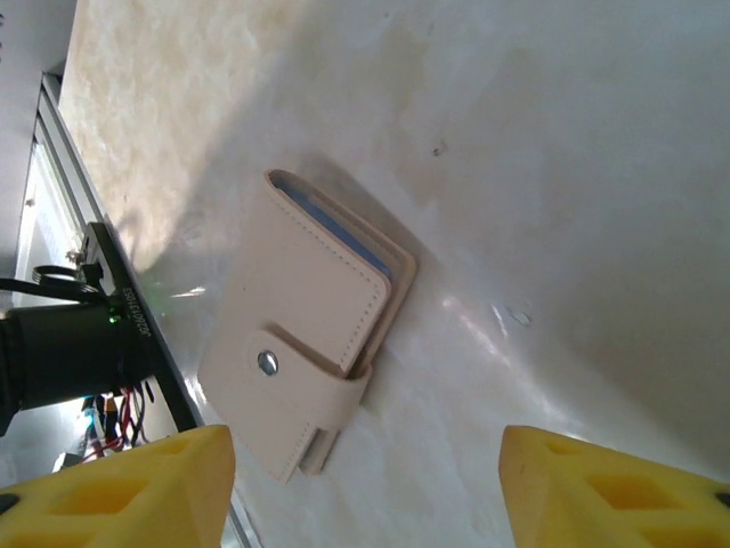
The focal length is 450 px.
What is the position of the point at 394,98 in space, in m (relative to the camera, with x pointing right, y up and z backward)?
(0.010, 0.061, -0.152)

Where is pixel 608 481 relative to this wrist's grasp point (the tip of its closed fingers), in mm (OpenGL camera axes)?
(38, 3, 22)

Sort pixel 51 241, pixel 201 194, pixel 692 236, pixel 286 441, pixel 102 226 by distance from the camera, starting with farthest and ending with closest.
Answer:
pixel 51 241
pixel 102 226
pixel 201 194
pixel 286 441
pixel 692 236

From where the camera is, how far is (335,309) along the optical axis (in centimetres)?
14.6

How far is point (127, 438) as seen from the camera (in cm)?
30.2

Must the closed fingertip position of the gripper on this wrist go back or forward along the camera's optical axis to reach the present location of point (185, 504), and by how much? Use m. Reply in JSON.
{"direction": "back", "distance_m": 0.023}

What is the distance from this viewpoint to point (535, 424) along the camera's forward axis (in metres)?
0.123

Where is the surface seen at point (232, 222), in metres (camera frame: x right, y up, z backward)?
(-0.066, 0.028, -0.222)

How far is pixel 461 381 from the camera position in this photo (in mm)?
139

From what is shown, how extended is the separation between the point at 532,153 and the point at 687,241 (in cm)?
4.3

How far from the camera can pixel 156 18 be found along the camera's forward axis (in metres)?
0.270

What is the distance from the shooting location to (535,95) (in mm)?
119

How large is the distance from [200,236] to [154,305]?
0.244 feet

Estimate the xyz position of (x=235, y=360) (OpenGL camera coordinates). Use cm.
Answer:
(-5.3, -3.3, -18.4)

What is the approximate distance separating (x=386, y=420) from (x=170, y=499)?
103 millimetres

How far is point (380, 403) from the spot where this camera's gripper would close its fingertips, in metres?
0.068

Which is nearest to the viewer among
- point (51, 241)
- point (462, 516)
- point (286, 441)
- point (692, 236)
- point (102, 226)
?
point (692, 236)

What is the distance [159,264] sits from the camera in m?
0.280

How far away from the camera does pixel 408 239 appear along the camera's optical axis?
0.150 meters

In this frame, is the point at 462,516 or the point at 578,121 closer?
the point at 578,121

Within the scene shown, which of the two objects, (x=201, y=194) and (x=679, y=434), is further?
(x=201, y=194)

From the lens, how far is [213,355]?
199 mm

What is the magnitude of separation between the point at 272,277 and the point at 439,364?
67 millimetres

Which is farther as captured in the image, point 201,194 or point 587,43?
point 201,194

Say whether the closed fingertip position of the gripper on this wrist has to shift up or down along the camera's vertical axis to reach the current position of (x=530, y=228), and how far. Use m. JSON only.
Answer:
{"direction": "up", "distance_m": 0.049}

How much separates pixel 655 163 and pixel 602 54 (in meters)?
0.030

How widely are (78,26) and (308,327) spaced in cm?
38.1
